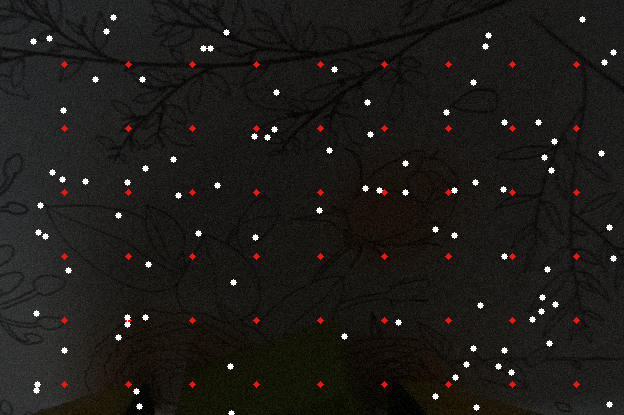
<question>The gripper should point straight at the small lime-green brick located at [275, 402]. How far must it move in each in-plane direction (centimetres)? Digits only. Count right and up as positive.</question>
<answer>(0.0, 1.2)</answer>
